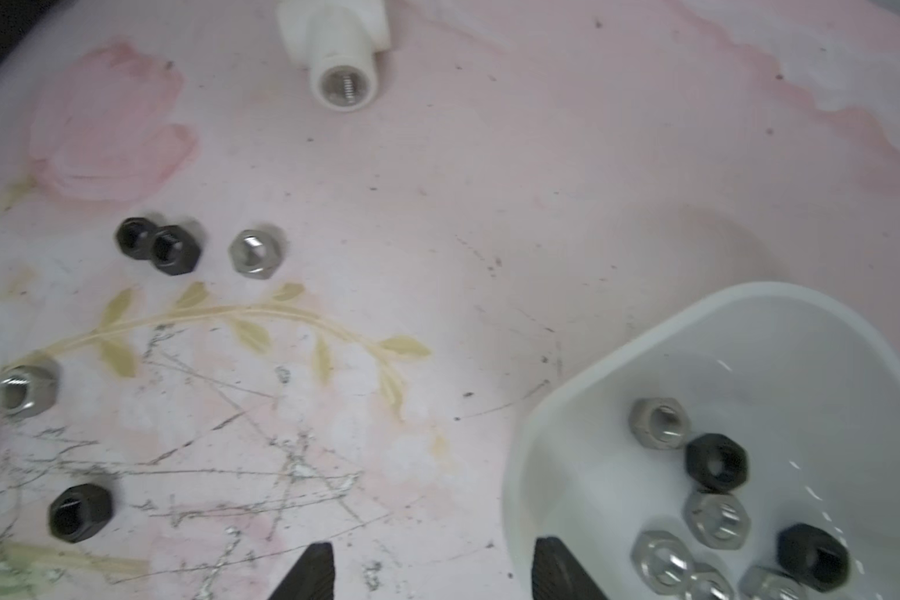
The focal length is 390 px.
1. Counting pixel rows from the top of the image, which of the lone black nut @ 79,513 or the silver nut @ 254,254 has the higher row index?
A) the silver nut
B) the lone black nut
B) the lone black nut
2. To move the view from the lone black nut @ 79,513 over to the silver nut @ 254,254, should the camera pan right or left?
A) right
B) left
A) right
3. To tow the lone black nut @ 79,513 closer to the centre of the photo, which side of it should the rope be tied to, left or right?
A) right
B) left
A) right
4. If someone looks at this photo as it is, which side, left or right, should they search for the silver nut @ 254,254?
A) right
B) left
B) left
